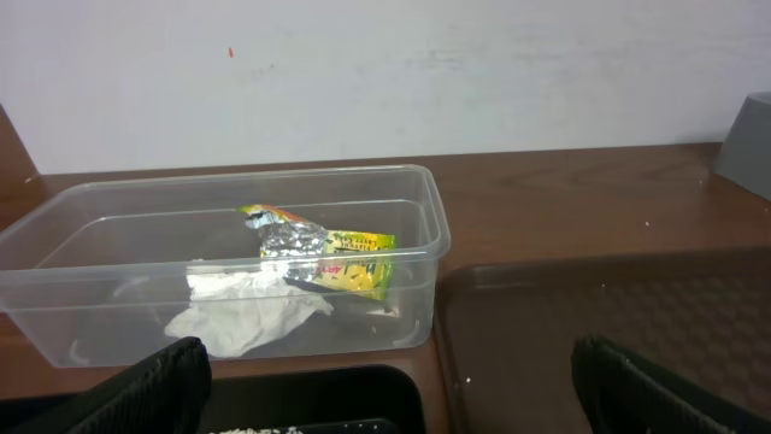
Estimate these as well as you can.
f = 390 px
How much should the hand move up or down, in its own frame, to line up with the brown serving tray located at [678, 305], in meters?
0.136 m down
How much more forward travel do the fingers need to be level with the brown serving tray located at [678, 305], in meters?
~0.188 m
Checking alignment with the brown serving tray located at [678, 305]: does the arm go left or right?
Right
